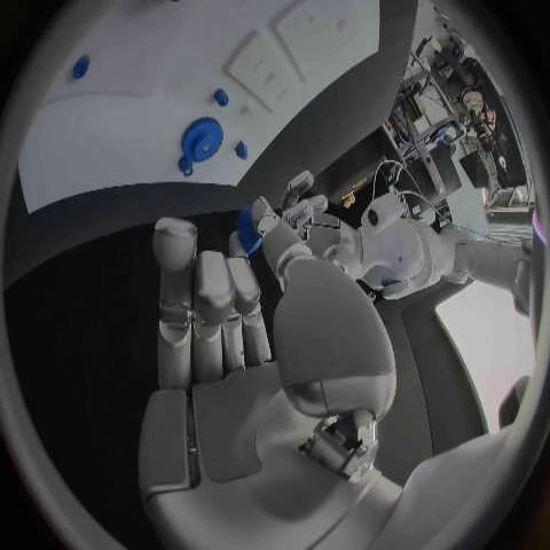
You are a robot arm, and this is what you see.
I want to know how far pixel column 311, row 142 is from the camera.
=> Around 35.1 cm.
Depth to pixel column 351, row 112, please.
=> Around 28.6 cm.
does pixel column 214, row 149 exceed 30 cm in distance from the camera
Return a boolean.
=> False
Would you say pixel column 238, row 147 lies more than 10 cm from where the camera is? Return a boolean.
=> True
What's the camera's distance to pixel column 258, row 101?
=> Around 16.8 cm.
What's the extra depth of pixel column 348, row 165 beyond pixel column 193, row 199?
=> Around 80.4 cm.
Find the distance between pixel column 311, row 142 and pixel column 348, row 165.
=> Around 104.5 cm.
